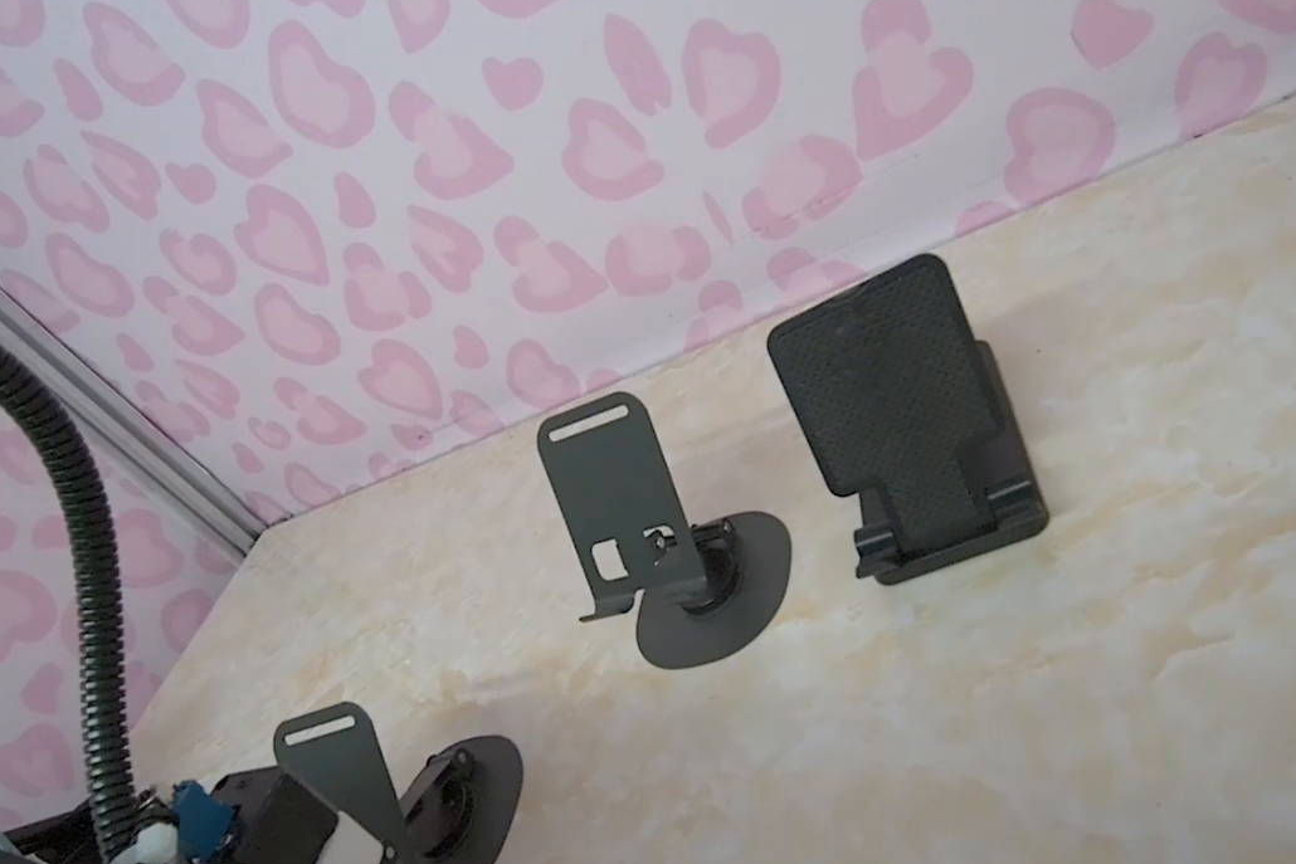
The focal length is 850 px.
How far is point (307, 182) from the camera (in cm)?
58.6
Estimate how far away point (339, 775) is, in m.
0.34
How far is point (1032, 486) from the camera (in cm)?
31.3
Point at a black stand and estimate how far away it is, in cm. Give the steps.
Pixel: (696, 574)
Endpoints: (538, 448), (756, 634)
Size in pixels = √((756 − 538)² + (634 − 448)²) = 287 px
Real size ≈ 12.0 cm
Depth = focal length × real size / size in pixels = 850 × 12.0 / 287 = 35.5 cm
